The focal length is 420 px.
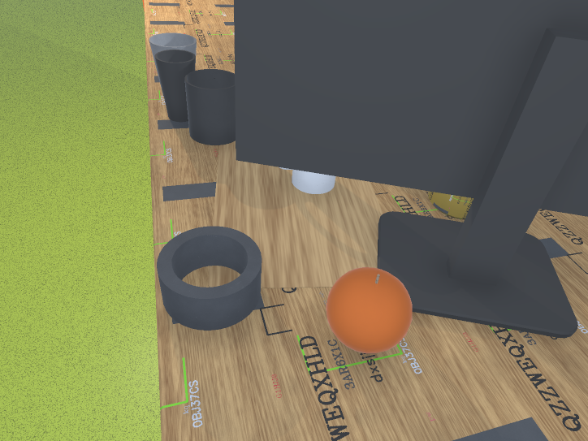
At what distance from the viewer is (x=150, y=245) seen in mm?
1600

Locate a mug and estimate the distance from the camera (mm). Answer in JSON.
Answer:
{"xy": [211, 106], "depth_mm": 660}

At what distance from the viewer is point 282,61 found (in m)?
0.396

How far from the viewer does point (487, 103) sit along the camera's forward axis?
15.24 inches

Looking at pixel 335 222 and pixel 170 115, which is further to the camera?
pixel 170 115

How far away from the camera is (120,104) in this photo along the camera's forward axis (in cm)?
248.6

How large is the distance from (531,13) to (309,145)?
0.737 ft

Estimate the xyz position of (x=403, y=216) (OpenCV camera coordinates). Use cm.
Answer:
(15.0, -0.5, 57.6)

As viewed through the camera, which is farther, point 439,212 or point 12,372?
point 12,372

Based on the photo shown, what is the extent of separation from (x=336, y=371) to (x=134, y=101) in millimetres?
2490

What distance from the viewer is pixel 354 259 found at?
0.518 metres

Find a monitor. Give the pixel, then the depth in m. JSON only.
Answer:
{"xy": [447, 118], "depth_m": 0.402}

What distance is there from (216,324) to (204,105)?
0.375 meters

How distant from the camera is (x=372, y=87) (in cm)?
39.6

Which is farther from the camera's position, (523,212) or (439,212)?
(439,212)

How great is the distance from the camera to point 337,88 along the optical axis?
1.322 ft

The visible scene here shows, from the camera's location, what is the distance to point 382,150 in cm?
43.5

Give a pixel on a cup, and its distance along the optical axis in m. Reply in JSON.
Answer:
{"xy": [175, 80], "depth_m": 0.704}

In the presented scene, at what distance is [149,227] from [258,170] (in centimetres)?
114.9

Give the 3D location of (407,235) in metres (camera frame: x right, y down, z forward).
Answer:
(0.147, 0.020, 0.545)
